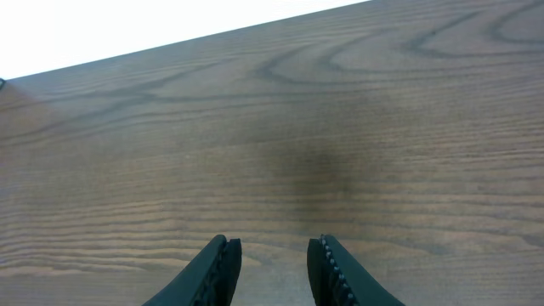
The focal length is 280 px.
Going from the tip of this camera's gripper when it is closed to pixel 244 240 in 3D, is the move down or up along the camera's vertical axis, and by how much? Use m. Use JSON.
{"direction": "down", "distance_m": 0.059}

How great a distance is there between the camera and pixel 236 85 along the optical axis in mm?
390

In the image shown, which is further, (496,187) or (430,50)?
(430,50)

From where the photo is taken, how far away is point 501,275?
0.234 m

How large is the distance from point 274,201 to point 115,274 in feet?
0.658

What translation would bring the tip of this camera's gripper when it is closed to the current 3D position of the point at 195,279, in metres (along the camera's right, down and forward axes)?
(-0.018, -0.004, -0.030)

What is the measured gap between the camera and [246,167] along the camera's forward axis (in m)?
0.332

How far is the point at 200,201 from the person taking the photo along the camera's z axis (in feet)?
1.071

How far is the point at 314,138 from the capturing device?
0.328 m

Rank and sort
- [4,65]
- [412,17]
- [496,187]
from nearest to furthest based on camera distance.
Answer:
[496,187] < [412,17] < [4,65]

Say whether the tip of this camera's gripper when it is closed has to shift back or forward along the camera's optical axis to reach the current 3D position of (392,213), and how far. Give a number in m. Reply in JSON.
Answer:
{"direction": "forward", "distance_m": 0.179}

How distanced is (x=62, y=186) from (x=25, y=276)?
0.380 feet

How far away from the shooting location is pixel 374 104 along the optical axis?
0.329 m

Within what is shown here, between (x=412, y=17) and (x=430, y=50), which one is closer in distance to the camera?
(x=430, y=50)

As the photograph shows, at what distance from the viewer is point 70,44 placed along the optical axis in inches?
18.05

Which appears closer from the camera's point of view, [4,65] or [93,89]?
[93,89]

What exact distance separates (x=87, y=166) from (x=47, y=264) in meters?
0.131

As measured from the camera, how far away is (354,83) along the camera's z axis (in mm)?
346

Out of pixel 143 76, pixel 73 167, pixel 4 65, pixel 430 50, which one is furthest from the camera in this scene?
pixel 4 65

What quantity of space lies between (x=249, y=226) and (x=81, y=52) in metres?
0.436

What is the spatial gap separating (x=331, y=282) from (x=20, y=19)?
57.6cm

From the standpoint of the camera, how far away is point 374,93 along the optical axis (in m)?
0.335

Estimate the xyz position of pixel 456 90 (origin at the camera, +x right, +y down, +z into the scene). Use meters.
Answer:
(0.209, -0.072, 0.312)

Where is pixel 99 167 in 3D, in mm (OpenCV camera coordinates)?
(-245, 20, 384)

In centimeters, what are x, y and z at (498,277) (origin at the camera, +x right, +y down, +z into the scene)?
(19.2, 10.6, 23.4)

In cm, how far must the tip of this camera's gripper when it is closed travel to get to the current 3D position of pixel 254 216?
21.3

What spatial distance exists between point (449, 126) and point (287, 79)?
0.201 m
